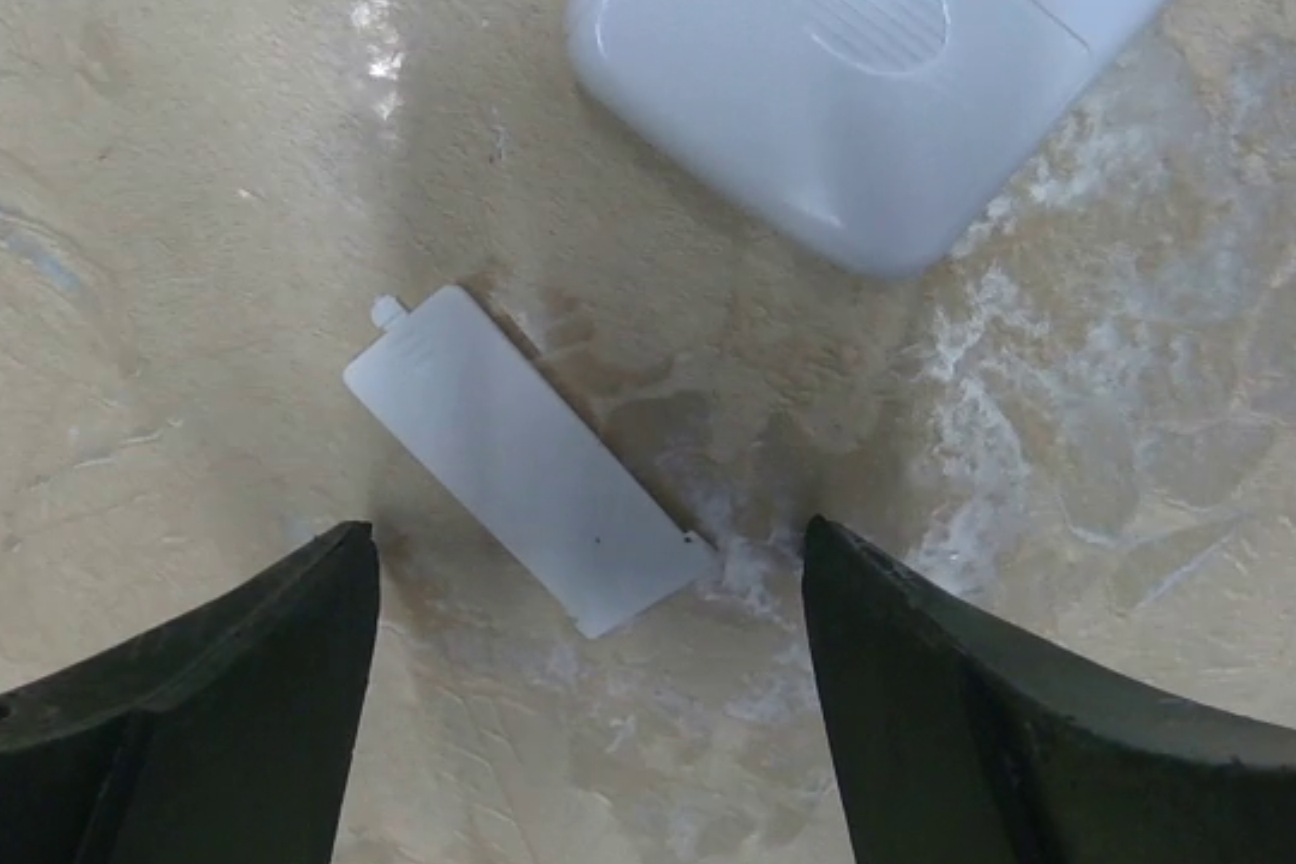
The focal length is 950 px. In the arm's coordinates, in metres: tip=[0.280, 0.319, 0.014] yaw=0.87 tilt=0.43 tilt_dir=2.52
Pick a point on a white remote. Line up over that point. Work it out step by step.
White remote: pixel (848, 22)
Where the gripper would land: (589, 524)
Gap right in the image ≈ 0.029 m
Gap up in the image ≈ 0.076 m
Image right, in the arm's axes = (cos(yaw), sin(yaw)) = (cos(0.87), sin(0.87)) = (0.645, 0.764)
Image up, in the arm's axes = (-sin(yaw), cos(yaw)) = (-0.764, 0.645)
Move = gap right × image right + gap up × image up = 0.029 × (0.645, 0.764) + 0.076 × (-0.764, 0.645) = (-0.039, 0.071) m
Goal = tip + move = (0.280, 0.319) + (-0.039, 0.071) = (0.241, 0.390) m
Distance to move = √((-0.039)² + 0.071²) = 0.081 m
Lined up before moving (within 0.02 m)? 0.081 ≥ 0.02, so no
